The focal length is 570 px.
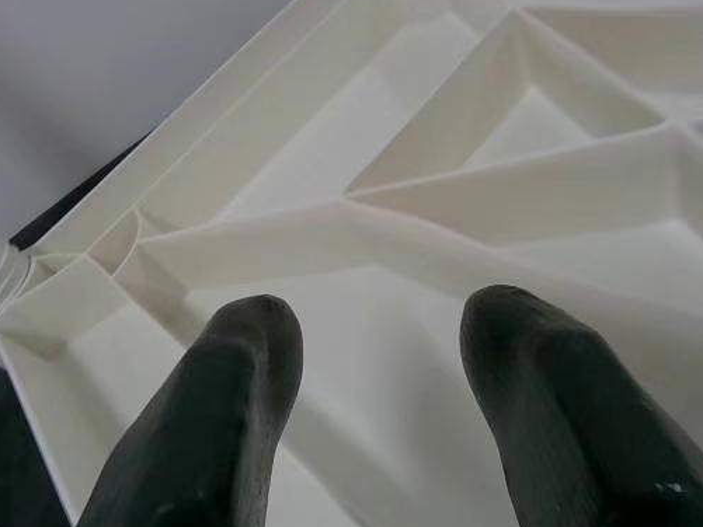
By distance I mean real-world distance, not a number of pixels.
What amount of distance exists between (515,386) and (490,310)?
14mm

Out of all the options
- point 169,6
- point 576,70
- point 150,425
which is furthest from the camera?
point 169,6

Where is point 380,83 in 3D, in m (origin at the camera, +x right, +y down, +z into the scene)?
(0.014, -0.087, 0.279)

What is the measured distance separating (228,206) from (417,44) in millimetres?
122

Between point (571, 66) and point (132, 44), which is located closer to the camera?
point (571, 66)

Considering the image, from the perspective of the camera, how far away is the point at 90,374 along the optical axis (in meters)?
0.237

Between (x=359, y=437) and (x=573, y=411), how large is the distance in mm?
92

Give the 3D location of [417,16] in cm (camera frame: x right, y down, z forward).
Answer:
(3.3, -12.4, 28.9)

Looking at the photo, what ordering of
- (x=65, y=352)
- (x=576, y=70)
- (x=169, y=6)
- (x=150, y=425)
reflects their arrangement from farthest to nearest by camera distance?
(x=169, y=6), (x=65, y=352), (x=576, y=70), (x=150, y=425)

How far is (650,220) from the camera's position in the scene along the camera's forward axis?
0.509ft

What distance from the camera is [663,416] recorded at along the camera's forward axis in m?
0.062

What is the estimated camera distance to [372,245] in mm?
183

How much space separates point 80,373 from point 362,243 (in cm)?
14.3

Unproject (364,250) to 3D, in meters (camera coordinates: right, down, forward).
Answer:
(0.004, -0.005, 0.187)

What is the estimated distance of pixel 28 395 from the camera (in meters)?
0.222

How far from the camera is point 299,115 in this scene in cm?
28.7

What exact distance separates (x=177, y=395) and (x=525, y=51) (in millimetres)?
198

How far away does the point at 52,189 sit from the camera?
0.388 m

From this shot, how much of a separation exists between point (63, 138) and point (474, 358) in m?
0.369

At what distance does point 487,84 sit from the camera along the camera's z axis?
21.5 centimetres

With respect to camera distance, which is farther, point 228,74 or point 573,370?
point 228,74

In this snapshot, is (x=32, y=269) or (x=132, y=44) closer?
(x=32, y=269)

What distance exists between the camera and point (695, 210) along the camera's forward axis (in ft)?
0.486
